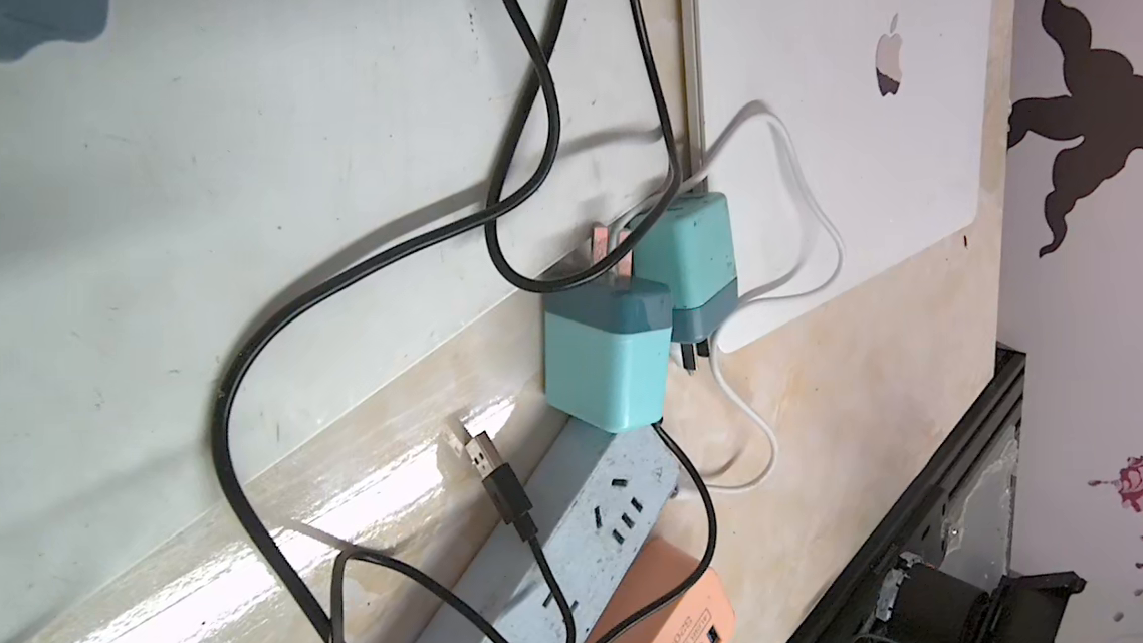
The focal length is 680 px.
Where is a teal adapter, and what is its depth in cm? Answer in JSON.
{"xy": [607, 324], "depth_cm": 21.7}
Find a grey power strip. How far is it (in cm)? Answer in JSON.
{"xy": [600, 486], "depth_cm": 23.6}
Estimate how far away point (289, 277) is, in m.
0.162
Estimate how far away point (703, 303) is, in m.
0.251
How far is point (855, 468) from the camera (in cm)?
44.9
